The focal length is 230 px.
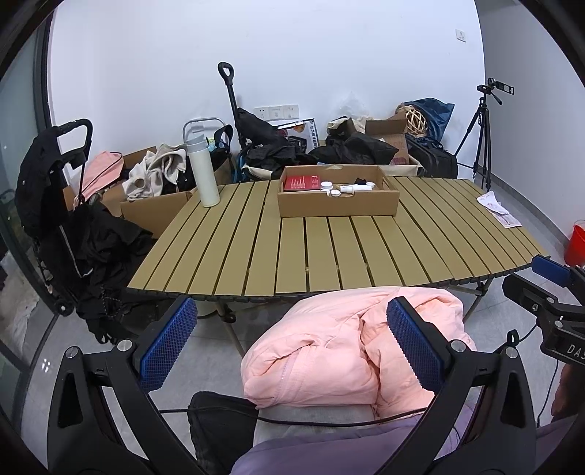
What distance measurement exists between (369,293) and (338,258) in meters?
0.140

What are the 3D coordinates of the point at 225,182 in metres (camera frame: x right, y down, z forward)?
(-0.310, -0.241, 1.041)

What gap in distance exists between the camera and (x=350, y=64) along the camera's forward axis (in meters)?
0.938

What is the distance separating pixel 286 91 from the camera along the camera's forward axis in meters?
1.062

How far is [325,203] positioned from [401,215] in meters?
0.213

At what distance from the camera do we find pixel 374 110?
1069mm

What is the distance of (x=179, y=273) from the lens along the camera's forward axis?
430 mm

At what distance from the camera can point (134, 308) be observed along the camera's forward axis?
25.57 inches

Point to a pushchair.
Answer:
(55, 190)

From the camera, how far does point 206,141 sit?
57.5 cm

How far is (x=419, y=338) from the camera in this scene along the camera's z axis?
0.072 metres

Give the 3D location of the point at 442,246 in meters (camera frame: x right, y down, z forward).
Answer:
(0.345, 0.032, 0.426)

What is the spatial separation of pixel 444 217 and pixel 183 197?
87.4cm

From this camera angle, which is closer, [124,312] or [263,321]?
[124,312]

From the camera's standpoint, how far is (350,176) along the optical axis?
700 mm

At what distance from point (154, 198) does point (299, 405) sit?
867 millimetres

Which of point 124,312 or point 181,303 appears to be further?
point 124,312

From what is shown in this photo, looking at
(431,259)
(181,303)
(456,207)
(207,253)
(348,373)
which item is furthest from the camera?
(456,207)
